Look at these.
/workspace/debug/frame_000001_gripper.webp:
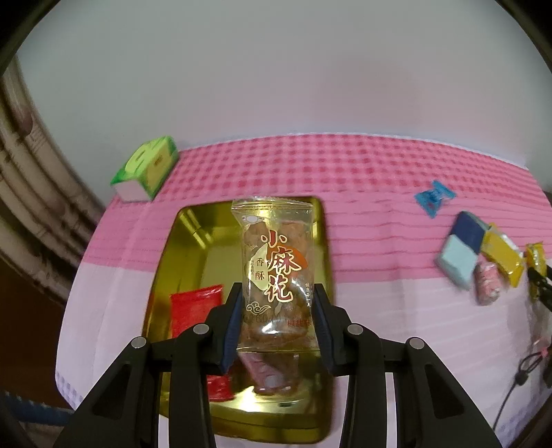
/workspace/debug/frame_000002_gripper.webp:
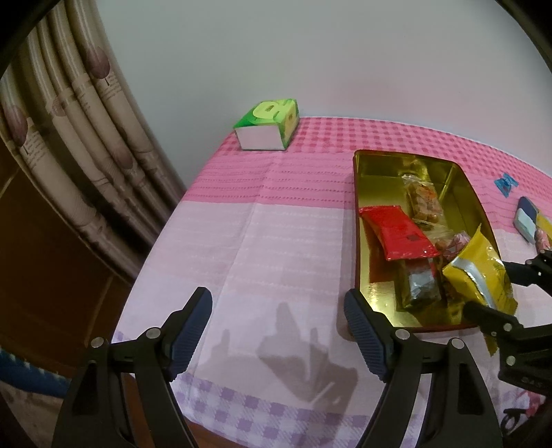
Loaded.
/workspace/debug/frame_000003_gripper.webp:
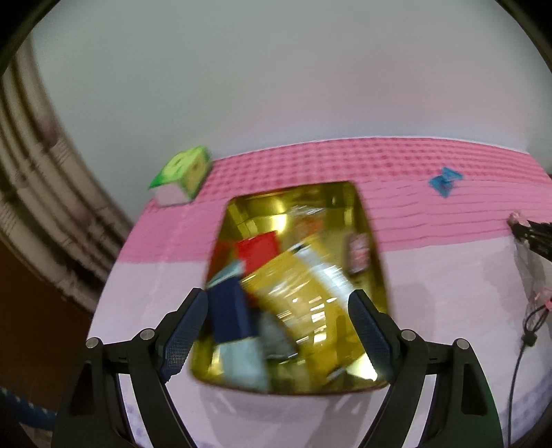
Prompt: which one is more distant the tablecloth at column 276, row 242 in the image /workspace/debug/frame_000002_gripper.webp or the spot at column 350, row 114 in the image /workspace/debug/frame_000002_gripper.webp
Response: the spot at column 350, row 114 in the image /workspace/debug/frame_000002_gripper.webp

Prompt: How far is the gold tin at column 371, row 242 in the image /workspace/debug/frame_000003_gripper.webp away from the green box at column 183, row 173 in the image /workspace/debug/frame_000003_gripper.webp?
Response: 35.1cm

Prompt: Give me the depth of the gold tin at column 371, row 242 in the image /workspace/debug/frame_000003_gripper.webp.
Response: 20.1cm

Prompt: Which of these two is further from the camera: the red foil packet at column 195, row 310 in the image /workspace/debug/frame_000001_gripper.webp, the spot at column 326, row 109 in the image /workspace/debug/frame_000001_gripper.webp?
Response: the spot at column 326, row 109 in the image /workspace/debug/frame_000001_gripper.webp

